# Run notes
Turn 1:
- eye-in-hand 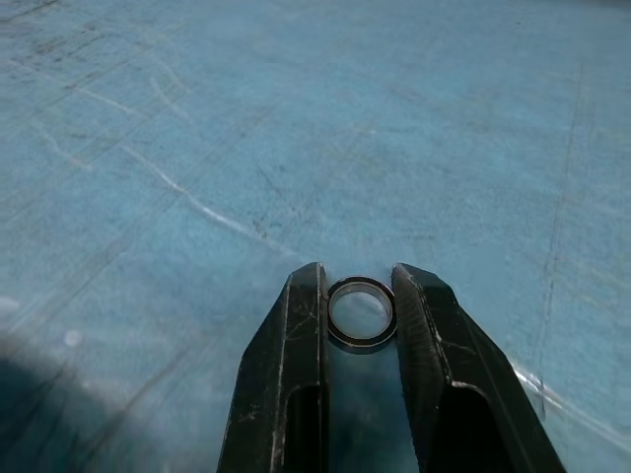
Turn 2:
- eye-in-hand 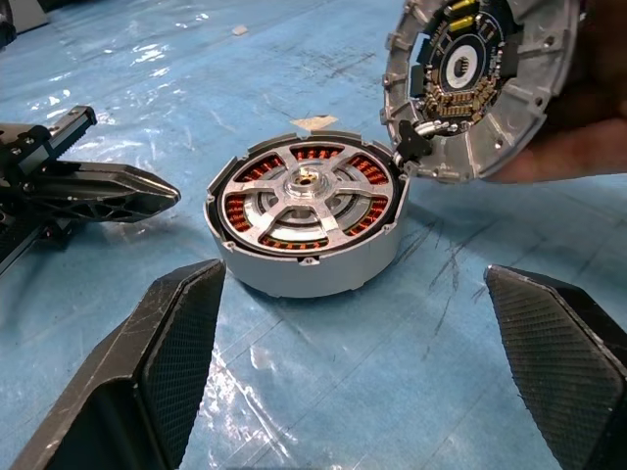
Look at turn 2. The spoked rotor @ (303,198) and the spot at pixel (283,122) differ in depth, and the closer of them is the spoked rotor @ (303,198).
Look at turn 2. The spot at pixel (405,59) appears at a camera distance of 16.6 centimeters.
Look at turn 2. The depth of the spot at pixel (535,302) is 8.1 centimeters.
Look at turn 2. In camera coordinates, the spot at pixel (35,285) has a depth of 20.4 centimeters.
